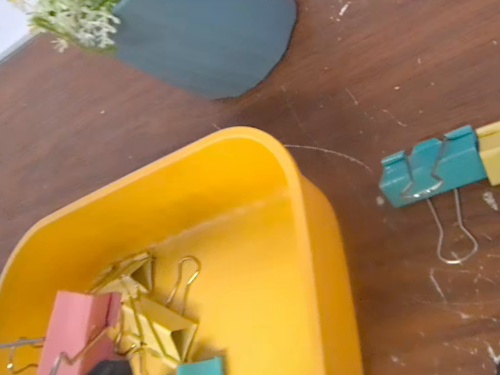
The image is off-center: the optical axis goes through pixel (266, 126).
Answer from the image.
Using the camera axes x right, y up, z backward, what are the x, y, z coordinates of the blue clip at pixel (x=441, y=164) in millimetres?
(74, -16, -227)
